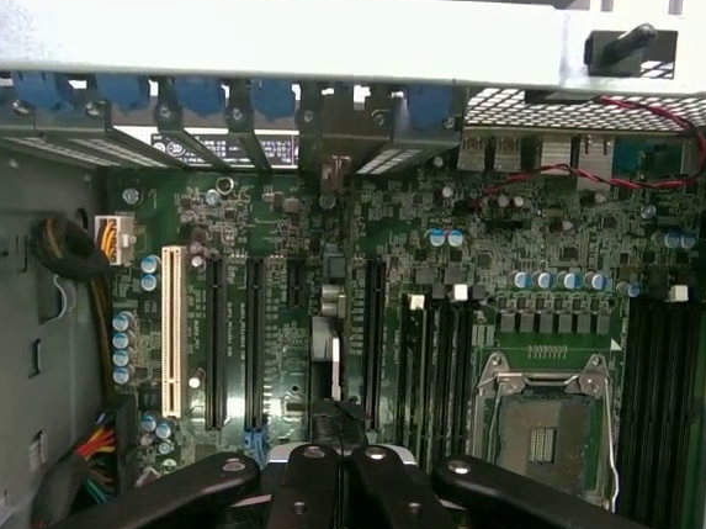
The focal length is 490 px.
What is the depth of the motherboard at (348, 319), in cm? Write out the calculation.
Physical size ≈ 31.2 cm
Edge pixels: (113, 301), (696, 346)
Size in pixels = √((696 - 113)² + (346 - 301)²) = 585 px
Distance from the camera = focal length × physical size / size in pixels = 490 × 31.2 / 585 = 26.1 cm
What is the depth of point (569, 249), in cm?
25.5
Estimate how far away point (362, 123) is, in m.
0.14
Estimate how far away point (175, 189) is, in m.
0.25
